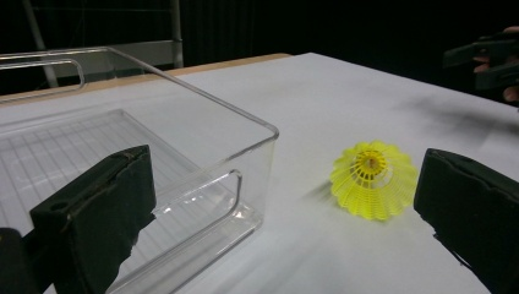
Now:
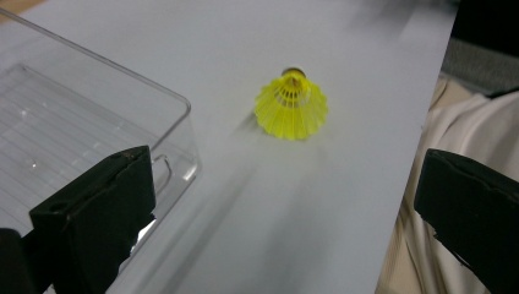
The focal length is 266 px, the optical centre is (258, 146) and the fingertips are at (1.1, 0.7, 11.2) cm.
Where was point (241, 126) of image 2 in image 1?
[310, 195]
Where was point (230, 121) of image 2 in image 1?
[299, 189]
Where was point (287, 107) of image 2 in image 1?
[362, 186]
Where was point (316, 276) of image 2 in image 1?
out of view
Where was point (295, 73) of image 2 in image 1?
[373, 154]
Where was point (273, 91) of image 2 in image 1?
[349, 165]
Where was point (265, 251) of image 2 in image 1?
out of view
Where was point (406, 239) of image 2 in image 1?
out of view
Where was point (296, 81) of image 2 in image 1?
[374, 162]
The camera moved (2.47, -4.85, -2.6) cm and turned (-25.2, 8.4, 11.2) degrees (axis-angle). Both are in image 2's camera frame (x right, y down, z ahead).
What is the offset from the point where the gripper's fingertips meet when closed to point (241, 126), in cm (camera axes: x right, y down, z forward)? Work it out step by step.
Match in image 1: (310, 195)
Lens distortion: small
Corrected for the turn = (310, 195) rotated by (25.2, -8.4, -11.2) degrees = (268, 69)
Disparity in y = 69 - 126 = -57 px
Pixels from centre = 69 - 146 = -77 px
Depth = (focal length * move down - pixels from centre * move ahead) / disparity = (266 * (-4.85) - (-77) * (-2.6)) / (-57) = (-1290.1 - 200.2) / (-57) = -1490.3 / (-57) = 26.1 cm
Right of the camera = (x - centre x) * depth / focal length = (241 - 258) * 26.1 / 266 = -1.7 cm
Down from the camera = (y - centre y) * depth / focal length = (126 - 146) * 26.1 / 266 = -2.0 cm
From the fingertips = (right, down, depth) - fingertips = (-1.7, -2.0, 26.1) - (1.1, 0.7, 11.2) = (-2.8, -2.7, 14.9) cm
Between the fingers? no
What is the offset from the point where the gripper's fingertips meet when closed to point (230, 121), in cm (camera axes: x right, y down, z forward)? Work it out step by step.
Match in image 1: (299, 189)
Lens distortion: small
Corrected for the turn = (299, 189) rotated by (25.2, -8.4, -11.2) degrees = (256, 65)
Disparity in y = 65 - 121 = -56 px
Pixels from centre = 65 - 146 = -81 px
Depth = (focal length * move down - pixels from centre * move ahead) / disparity = (266 * (-4.85) - (-81) * (-2.6)) / (-56) = (-1290.1 - 210.6) / (-56) = -1500.7 / (-56) = 26.8 cm
Right of the camera = (x - centre x) * depth / focal length = (230 - 258) * 26.8 / 266 = -2.8 cm
Down from the camera = (y - centre y) * depth / focal length = (121 - 146) * 26.8 / 266 = -2.5 cm
From the fingertips = (right, down, depth) - fingertips = (-2.8, -2.5, 26.8) - (1.1, 0.7, 11.2) = (-3.9, -3.2, 15.6) cm
Between the fingers? no
